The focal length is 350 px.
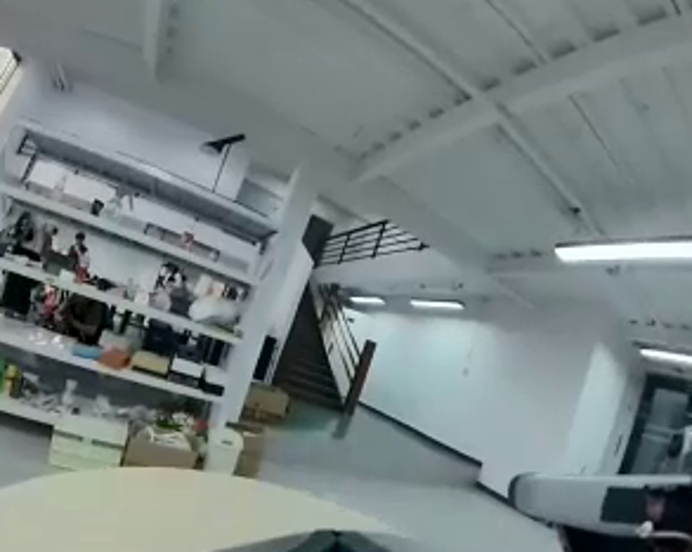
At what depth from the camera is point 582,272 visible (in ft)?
11.332

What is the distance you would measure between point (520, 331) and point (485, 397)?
1078mm

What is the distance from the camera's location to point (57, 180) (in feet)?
7.571

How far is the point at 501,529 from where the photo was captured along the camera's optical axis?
9.300ft

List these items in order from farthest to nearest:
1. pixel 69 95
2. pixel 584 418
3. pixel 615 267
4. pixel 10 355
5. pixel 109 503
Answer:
pixel 69 95, pixel 584 418, pixel 615 267, pixel 10 355, pixel 109 503

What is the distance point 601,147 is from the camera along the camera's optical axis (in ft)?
6.668

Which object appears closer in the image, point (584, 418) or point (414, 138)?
point (414, 138)

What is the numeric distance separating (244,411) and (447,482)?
2873 millimetres

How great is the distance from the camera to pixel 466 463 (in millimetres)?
4341

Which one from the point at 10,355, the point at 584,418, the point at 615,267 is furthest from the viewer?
the point at 584,418

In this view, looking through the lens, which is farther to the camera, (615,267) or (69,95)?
(69,95)

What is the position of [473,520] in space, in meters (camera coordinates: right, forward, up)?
(1.306, 2.869, -2.363)

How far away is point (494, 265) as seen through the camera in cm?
409.3

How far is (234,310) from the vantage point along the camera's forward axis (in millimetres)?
2395

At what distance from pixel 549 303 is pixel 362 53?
13.100 feet

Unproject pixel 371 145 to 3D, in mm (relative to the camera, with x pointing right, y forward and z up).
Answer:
(219, 3056, 1122)

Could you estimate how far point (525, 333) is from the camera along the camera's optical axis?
465.6cm

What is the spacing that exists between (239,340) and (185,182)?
3.623 ft

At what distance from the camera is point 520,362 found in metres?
4.531

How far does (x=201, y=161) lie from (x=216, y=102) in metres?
4.760

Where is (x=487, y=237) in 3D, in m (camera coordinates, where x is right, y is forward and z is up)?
(1.540, 3.834, 0.462)

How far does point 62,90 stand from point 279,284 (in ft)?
23.509

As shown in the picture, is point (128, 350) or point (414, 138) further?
point (414, 138)
